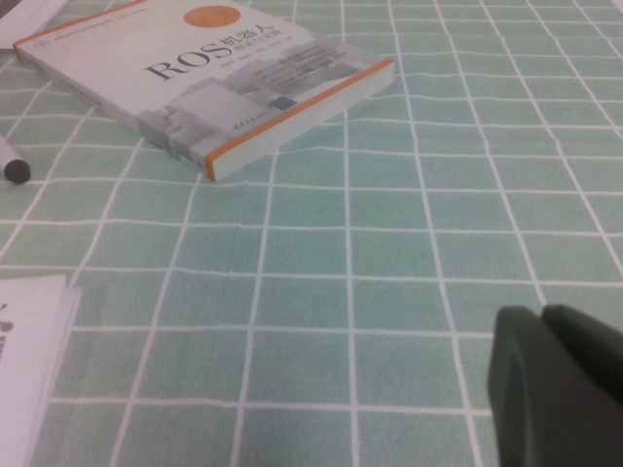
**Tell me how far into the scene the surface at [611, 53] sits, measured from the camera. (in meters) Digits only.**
0.501

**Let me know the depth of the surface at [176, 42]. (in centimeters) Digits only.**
47.4

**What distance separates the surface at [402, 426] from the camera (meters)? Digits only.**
0.235

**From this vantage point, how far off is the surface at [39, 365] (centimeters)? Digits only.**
25.3

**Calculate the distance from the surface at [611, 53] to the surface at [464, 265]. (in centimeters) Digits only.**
31.3

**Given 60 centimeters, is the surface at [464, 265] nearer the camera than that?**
Yes

